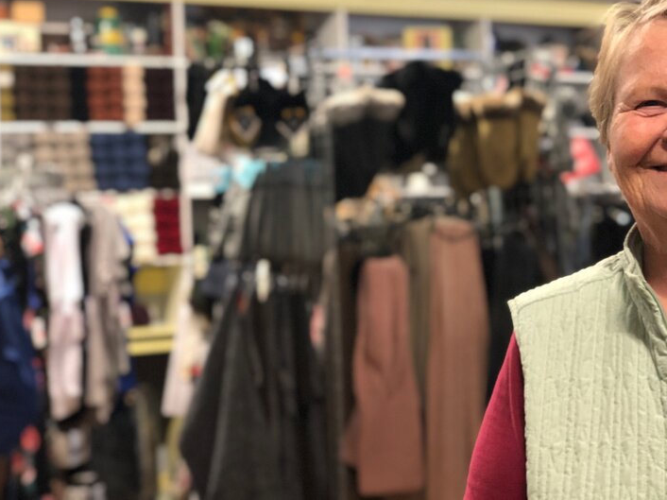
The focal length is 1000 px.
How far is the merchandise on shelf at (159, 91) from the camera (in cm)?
602.0
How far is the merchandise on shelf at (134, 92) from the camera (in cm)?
591.0
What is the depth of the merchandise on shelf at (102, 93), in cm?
586.7
